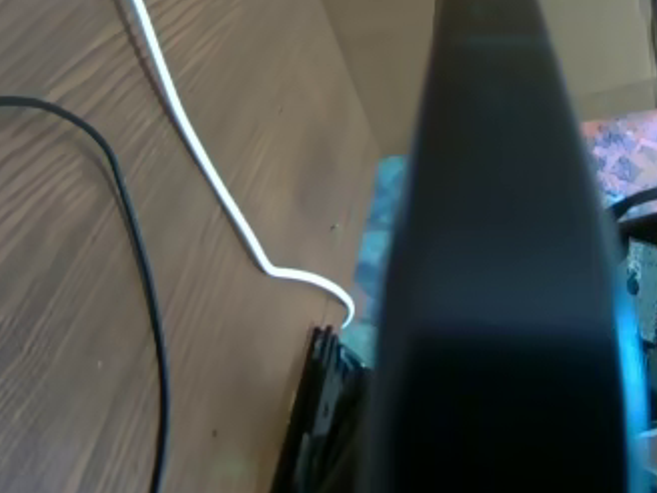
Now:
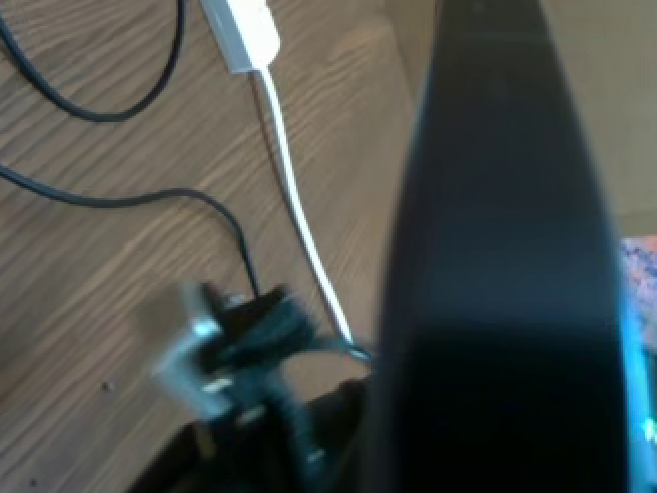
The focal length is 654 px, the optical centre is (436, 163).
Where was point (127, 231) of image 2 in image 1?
out of view
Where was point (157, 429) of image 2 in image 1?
[19, 392]
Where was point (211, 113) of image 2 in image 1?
[48, 11]
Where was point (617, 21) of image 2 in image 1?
out of view
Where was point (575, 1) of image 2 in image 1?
out of view
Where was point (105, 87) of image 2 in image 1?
out of view
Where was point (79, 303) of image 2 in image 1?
out of view
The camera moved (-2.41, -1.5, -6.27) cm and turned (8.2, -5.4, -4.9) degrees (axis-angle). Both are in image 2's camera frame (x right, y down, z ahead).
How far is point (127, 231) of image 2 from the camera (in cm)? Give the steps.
In image 1: out of view, so can't triangulate
Estimated depth ≈ 39.2 cm
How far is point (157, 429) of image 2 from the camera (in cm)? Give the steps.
In image 1: (19, 392)
Lens distortion: small
Without the rotation = (19, 392) rotated by (-8.2, 5.4, 4.9) degrees = (59, 452)
Shift in x = 59 - 157 = -98 px
Pixels from centre = 59 - 436 = -377 px
Depth = (focal length * move right - pixels from centre * move ahead) / shift = (654 * (-2.41) - (-377) * (-6.27)) / (-98) = (-1576.14 - 2363.79) / (-98) = -3939.93 / (-98) = 40.2 cm
